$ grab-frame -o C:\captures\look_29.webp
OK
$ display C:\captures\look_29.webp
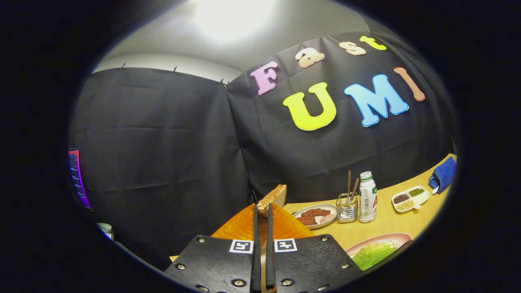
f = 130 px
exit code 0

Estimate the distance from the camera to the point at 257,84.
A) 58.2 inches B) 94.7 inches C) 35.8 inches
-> C
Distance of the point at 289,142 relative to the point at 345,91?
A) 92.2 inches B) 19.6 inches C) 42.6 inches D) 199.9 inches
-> B
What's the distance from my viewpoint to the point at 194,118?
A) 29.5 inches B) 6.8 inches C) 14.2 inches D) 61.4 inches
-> A
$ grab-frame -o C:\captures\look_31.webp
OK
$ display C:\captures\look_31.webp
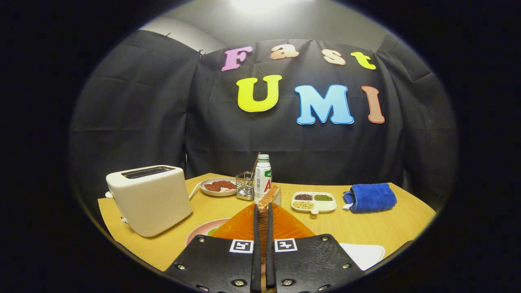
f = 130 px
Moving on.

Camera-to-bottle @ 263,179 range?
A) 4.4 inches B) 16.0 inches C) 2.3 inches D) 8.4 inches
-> B
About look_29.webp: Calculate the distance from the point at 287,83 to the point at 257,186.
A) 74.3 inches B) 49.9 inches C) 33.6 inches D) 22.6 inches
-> C
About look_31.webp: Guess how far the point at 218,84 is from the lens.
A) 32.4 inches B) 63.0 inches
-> A
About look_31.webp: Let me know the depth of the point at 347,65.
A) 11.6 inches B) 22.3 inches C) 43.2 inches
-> B
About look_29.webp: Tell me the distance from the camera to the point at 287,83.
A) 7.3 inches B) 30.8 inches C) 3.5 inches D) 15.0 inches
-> B
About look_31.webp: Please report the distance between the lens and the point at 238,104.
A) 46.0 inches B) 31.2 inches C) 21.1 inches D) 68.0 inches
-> B
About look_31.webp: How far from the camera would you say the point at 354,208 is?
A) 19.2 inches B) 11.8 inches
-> B
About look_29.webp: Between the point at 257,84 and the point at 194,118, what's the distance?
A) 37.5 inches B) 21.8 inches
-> B
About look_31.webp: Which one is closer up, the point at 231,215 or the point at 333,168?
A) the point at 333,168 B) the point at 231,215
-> B
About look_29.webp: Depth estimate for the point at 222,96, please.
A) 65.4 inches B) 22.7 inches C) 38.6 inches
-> C
